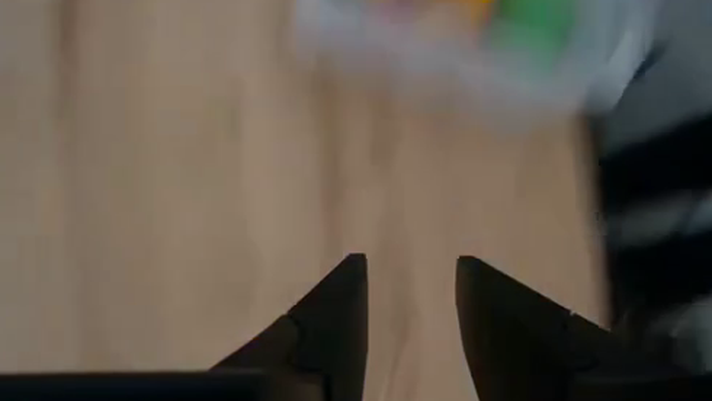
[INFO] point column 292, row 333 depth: 7 cm.
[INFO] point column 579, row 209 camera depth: 35 cm.
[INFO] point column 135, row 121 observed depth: 26 cm.
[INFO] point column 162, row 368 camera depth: 25 cm.
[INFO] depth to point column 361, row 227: 29 cm.
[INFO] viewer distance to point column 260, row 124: 29 cm.
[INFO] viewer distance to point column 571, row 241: 34 cm.
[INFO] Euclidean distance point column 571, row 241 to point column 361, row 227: 16 cm.
